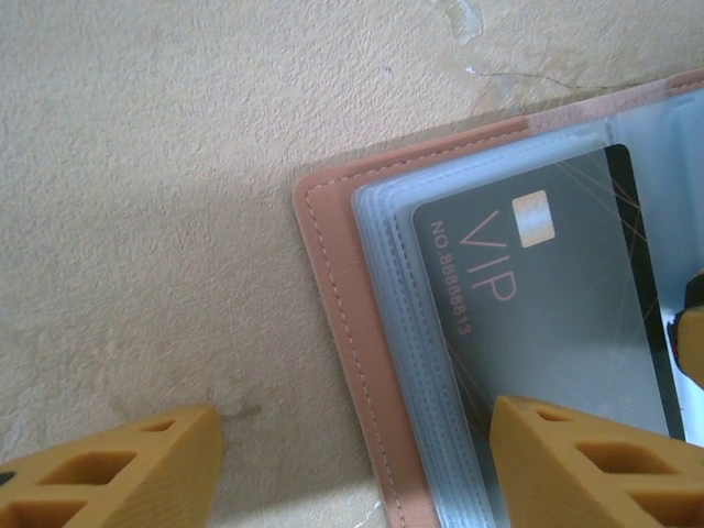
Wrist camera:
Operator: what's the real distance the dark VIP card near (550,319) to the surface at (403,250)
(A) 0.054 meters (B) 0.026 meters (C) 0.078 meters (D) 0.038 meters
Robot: D
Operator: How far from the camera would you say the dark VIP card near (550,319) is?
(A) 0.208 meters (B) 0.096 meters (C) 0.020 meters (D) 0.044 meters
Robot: B
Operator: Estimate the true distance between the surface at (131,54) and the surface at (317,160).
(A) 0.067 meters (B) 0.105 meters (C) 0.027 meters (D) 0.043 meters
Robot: D
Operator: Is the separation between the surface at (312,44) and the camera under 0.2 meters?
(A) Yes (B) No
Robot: A
